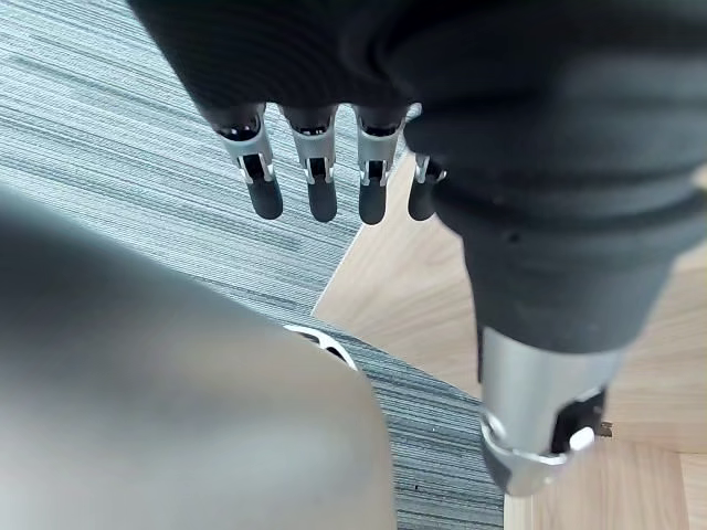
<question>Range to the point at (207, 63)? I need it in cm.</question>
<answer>7 centimeters</answer>
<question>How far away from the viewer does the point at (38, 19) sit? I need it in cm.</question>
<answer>67 centimeters</answer>
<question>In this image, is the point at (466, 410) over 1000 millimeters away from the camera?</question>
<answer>nope</answer>
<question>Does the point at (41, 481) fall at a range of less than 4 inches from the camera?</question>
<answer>yep</answer>
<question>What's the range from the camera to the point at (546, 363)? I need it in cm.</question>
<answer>5 centimeters</answer>
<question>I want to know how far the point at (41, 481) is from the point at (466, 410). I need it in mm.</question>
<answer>662 millimeters</answer>
